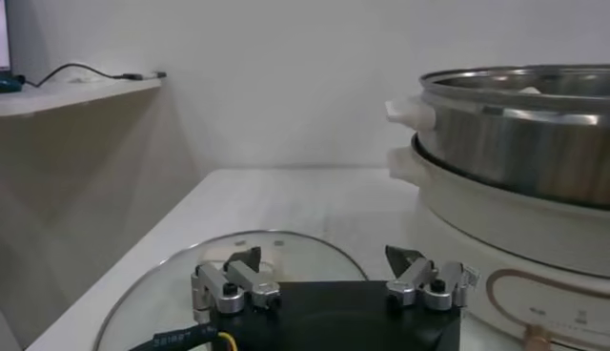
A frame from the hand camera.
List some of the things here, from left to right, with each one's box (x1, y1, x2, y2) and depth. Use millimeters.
1. white wall shelf: [0, 79, 161, 118]; 401 mm
2. glass pot lid: [93, 231, 367, 351]; 343 mm
3. stainless steel steamer pot: [388, 65, 610, 210]; 209 mm
4. white electric cooker: [388, 135, 610, 350]; 244 mm

